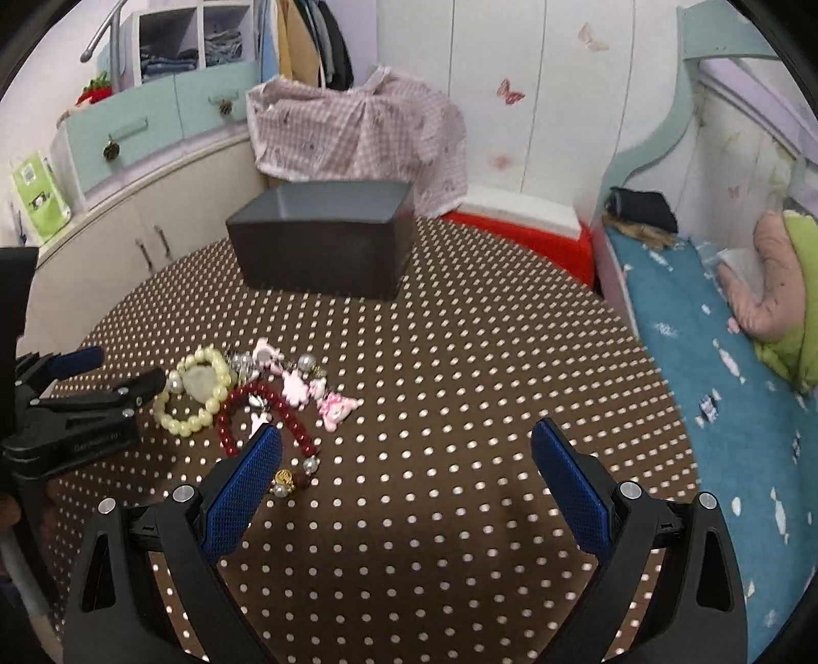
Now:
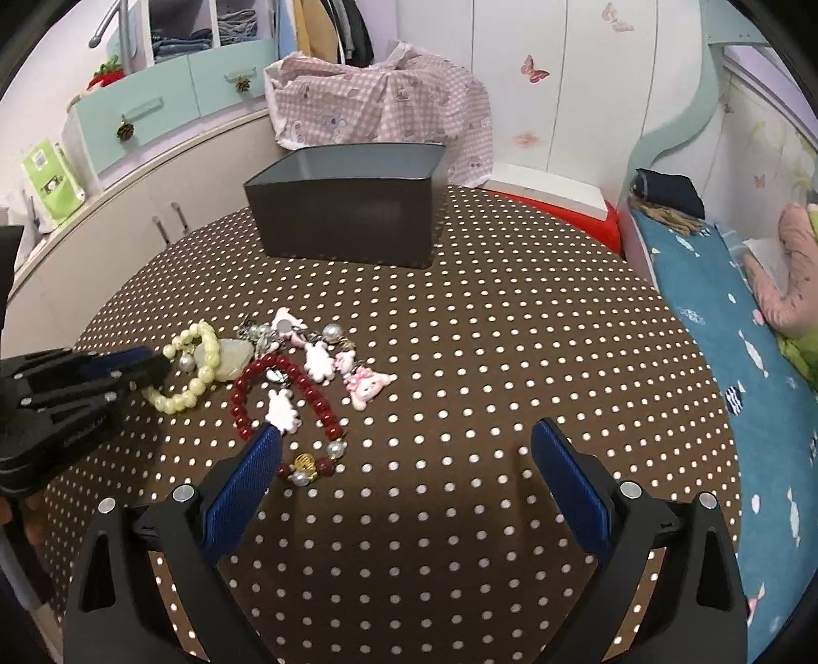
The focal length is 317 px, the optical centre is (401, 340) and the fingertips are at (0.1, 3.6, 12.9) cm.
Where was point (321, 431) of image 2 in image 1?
[297, 450]
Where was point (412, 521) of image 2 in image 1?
[379, 527]
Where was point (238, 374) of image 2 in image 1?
[223, 399]
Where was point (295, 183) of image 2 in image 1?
[272, 223]
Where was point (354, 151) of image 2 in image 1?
[327, 190]
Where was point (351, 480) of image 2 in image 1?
[324, 492]
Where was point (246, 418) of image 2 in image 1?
[231, 438]
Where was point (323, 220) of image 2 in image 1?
[298, 257]
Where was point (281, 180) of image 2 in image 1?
[260, 219]
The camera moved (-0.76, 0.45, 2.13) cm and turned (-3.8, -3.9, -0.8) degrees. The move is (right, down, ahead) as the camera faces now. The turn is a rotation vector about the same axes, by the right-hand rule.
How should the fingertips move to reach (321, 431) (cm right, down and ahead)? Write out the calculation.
Same point in image 1: (297, 450)
Lens distortion: small
Corrected for the turn = (297, 450) rotated by (3.8, 3.9, 0.8) degrees = (321, 424)
Disparity in y = 424 − 431 = -7 px, too small to triangulate
Depth ≈ 14.6 cm
Right of the camera ≈ -3.9 cm
Down from the camera ≈ 4.4 cm
Offset = (right, down, depth) − fingertips = (-3.9, 4.4, 14.6) − (0.1, 3.6, 12.9) = (-4.0, 0.8, 1.7) cm
If I closed now, would that point be between the fingertips? maybe
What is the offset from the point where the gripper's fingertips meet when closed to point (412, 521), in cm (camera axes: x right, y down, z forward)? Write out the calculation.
Same point in image 1: (379, 527)
Lens distortion: too large to triangulate
Depth ≈ 11.7 cm
Right of the camera ≈ 0.5 cm
Down from the camera ≈ 7.6 cm
Offset = (right, down, depth) − fingertips = (0.5, 7.6, 11.7) − (0.1, 3.6, 12.9) = (0.4, 4.0, -1.2) cm
If I closed now, would that point be between the fingertips? no
